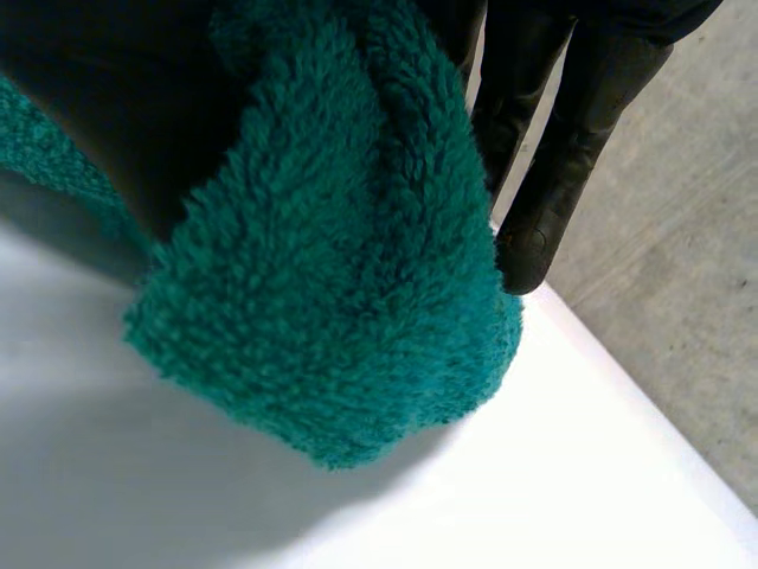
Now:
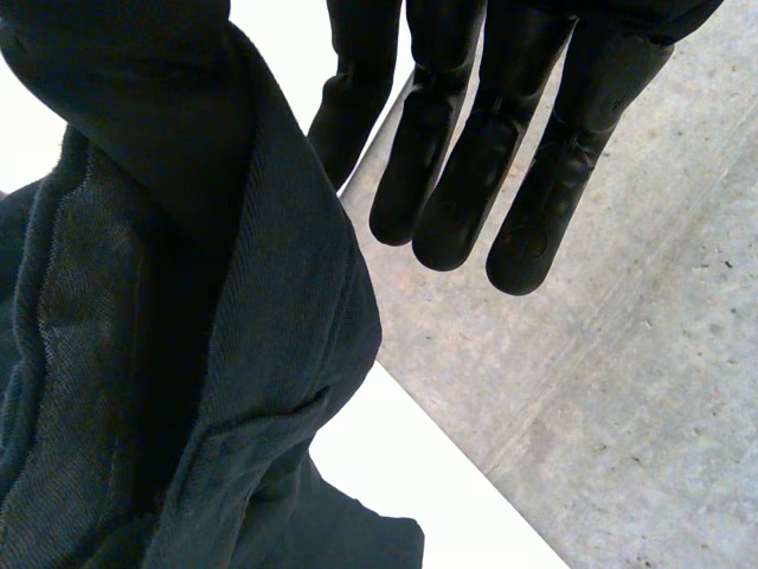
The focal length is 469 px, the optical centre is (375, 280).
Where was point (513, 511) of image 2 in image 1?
[602, 347]
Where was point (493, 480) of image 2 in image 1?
[580, 314]
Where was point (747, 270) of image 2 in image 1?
out of view
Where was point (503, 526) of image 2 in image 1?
[598, 355]
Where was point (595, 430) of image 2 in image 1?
[736, 263]
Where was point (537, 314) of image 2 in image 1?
[684, 121]
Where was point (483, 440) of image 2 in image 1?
[575, 269]
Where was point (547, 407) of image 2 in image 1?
[673, 233]
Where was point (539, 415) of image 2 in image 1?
[659, 242]
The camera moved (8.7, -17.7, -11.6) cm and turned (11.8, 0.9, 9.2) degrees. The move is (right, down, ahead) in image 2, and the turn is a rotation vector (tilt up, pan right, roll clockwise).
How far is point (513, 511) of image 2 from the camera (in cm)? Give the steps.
Match in image 1: (602, 347)
Lens distortion: small
Without the rotation = (602, 347) rotated by (-11.8, -0.9, -9.2) degrees = (619, 410)
Shift in x = 619 - 513 = 106 px
Pixels from centre = 619 - 375 = 244 px
Depth = (focal length * move right - pixels from centre * move ahead) / shift = (469 * 8.7 - 244 * (-11.6)) / 106 = (4080.3 - (-2830.4)) / 106 = 6910.7 / 106 = 65.2 cm
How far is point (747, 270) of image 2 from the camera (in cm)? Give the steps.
Match in image 1: out of view, so can't triangulate
Depth ≈ 54.5 cm
